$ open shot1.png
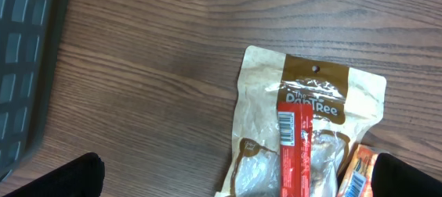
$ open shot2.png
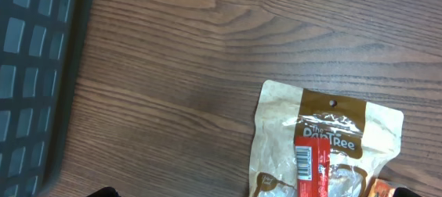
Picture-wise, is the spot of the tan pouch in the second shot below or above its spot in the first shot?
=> below
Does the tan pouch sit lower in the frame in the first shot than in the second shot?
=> no
